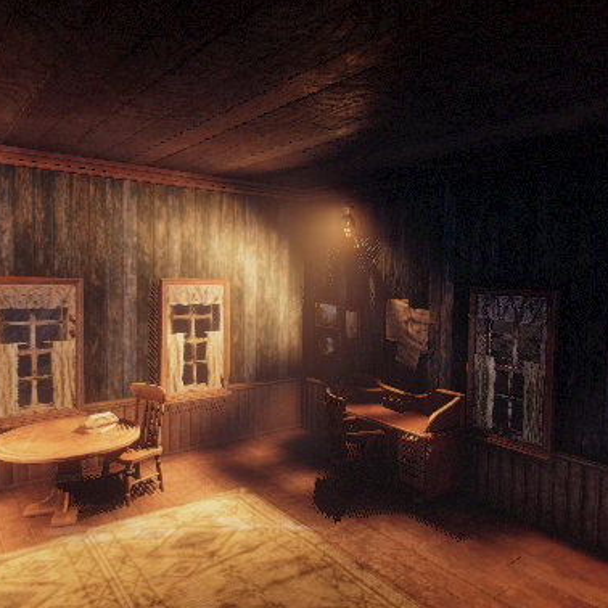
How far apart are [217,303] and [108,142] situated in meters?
2.75

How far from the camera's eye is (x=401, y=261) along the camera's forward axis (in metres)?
6.79

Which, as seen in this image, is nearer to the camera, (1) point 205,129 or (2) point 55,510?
(1) point 205,129

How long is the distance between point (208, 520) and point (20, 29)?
14.6ft

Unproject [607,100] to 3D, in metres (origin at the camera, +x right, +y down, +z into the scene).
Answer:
(2.32, -1.55, 3.75)

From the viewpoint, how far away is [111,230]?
682 cm

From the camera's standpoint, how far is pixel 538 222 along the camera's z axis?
5.19m

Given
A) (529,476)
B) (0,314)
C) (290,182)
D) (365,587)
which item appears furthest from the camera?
(290,182)

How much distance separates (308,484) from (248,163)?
13.3 ft

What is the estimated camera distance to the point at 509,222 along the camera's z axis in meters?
5.46

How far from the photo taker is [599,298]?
470 centimetres

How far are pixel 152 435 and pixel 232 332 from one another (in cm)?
216

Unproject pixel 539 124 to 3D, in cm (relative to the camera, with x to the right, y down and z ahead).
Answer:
(211, -160, 442)

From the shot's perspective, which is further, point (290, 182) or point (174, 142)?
point (290, 182)

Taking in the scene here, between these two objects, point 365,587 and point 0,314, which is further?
point 0,314

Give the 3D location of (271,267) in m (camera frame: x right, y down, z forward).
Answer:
(-0.49, -0.58, 8.23)

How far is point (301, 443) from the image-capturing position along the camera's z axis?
7.90m

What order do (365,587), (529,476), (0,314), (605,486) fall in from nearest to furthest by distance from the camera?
(365,587) → (605,486) → (529,476) → (0,314)

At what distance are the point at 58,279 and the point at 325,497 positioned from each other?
4.10 meters

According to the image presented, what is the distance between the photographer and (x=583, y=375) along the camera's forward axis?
4842mm

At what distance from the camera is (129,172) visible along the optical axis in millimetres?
6847

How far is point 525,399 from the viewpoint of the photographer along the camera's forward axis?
208 inches

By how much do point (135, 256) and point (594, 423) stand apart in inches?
227
